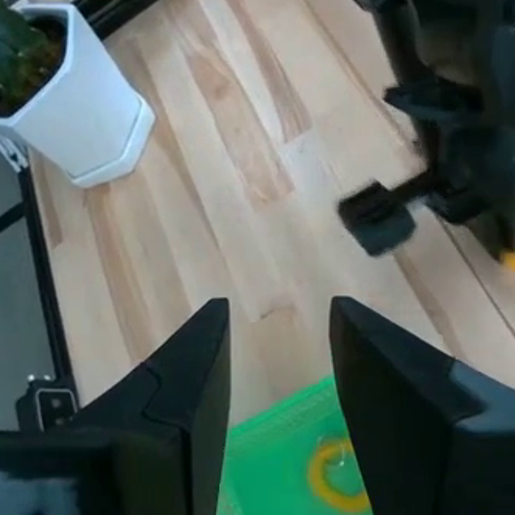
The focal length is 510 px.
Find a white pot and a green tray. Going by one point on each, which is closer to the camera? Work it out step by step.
White pot: at (83, 122), depth ≈ 47.4 cm
Green tray: at (273, 442), depth ≈ 39.0 cm
Depths: 39.0 < 47.4
Answer: green tray
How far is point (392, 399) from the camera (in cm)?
7.4
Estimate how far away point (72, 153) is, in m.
0.496
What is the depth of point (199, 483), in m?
0.068
